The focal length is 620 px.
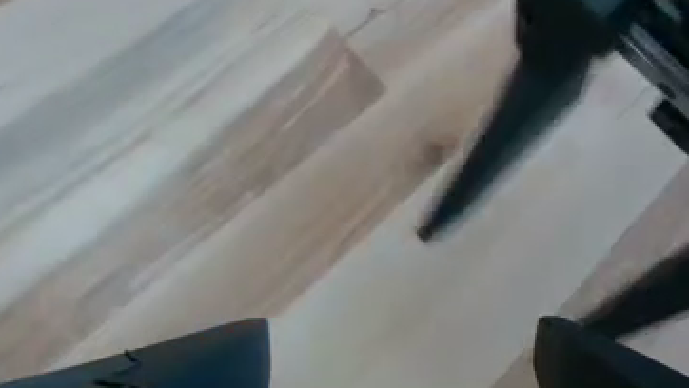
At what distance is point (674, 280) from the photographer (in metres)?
0.16

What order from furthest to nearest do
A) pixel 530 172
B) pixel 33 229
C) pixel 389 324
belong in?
pixel 530 172 → pixel 389 324 → pixel 33 229

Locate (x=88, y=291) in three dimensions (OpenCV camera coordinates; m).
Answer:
(-0.101, 0.039, 0.240)

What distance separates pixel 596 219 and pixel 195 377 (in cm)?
27.3

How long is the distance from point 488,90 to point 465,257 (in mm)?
88

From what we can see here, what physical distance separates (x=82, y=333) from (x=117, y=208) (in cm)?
5.2

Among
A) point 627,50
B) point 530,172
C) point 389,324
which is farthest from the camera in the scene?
point 530,172

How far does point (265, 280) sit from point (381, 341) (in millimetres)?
57

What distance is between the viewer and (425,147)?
29.6 centimetres

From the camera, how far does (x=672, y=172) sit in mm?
329

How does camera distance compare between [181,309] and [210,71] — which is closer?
[181,309]

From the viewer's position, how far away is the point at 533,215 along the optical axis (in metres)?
0.30

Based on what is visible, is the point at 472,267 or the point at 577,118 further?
the point at 577,118

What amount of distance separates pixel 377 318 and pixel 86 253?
0.12 meters

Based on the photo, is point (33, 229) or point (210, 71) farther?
point (210, 71)

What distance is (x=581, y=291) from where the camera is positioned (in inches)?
11.63

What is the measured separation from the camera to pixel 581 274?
0.30 meters

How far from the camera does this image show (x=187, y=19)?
28.4cm

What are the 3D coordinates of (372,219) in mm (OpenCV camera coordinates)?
(13, 12, 279)

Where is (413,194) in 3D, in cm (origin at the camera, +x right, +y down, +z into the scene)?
(3.2, 0.1, 28.7)

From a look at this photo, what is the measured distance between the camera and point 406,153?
292 millimetres

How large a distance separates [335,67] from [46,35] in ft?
0.41

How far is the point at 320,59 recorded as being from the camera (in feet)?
0.97
